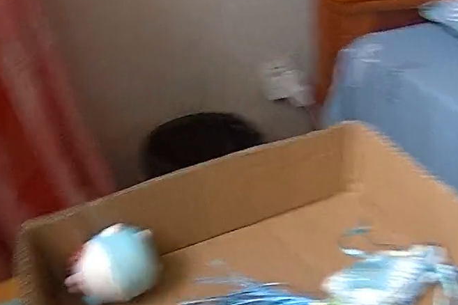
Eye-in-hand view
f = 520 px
From the image, the width of the round blue-white plush at <118, 262> is estimated at 5.7 cm.
The segment joining the cardboard box at <269, 212> and the round blue-white plush at <118, 262> has a length of 13.0 cm.
From the lens, the cardboard box at <269, 212> is about 38.3 cm away.
From where the picture was taken, the round blue-white plush at <118, 262> is about 31.3 cm away.
